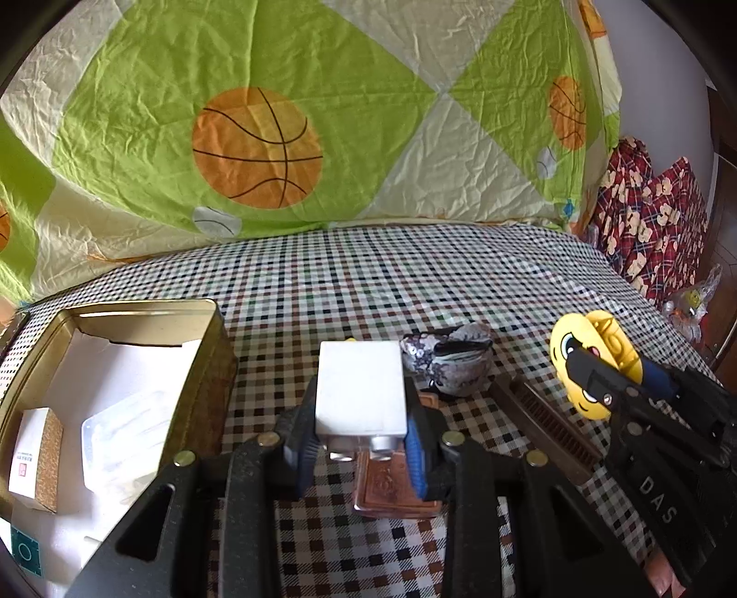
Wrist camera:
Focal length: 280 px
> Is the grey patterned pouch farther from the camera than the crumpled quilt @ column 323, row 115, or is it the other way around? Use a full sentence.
Of the grey patterned pouch and the crumpled quilt, the one farther from the camera is the crumpled quilt.
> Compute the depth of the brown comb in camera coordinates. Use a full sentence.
The camera is separated from the brown comb by 141 millimetres.
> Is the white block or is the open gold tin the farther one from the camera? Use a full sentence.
Depth comparison of the white block and the open gold tin: the farther is the open gold tin.
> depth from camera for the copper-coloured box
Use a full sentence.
The distance between the camera and the copper-coloured box comes out to 114 millimetres.
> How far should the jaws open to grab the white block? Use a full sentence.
In reality, the white block is 31 millimetres wide.
